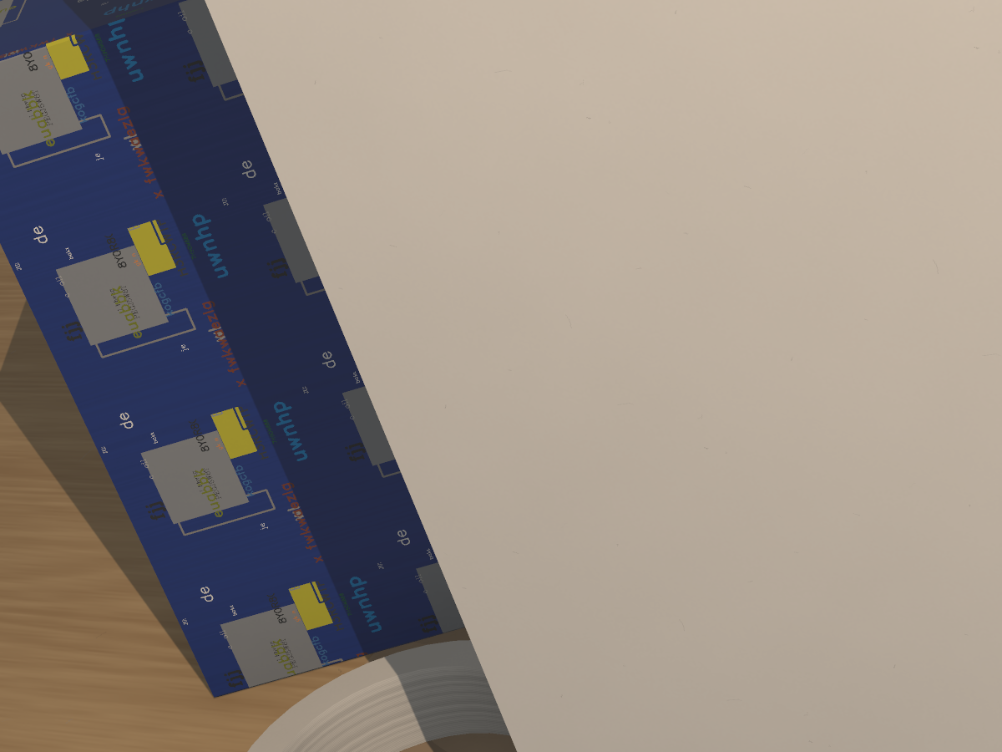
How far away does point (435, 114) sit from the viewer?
1.818ft

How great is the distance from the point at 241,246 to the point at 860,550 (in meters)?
0.271

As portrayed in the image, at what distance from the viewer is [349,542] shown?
0.843m

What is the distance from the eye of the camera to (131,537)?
982 mm

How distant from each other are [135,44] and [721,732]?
0.882ft

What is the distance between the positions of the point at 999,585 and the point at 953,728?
40mm

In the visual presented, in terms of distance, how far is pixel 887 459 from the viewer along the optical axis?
566mm

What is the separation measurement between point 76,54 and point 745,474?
27.5 cm

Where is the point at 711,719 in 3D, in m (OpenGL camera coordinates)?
(0.045, -0.074, -0.617)

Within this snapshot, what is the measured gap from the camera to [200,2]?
2.506 ft

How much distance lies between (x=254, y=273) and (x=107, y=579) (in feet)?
0.648

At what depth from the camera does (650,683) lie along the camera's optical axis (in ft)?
2.023

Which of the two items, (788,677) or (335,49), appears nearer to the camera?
(335,49)

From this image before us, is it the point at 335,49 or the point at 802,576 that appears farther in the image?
the point at 802,576

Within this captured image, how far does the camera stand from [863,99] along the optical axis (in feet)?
1.721

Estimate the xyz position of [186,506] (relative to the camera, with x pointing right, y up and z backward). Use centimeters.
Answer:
(-9.3, -3.8, -83.8)

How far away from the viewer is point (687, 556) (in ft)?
1.951

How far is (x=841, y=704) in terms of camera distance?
0.604 meters

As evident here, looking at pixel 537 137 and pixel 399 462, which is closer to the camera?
pixel 537 137

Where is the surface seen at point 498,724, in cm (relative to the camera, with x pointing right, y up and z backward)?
(-0.1, -9.8, -80.0)

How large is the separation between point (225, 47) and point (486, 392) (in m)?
0.089
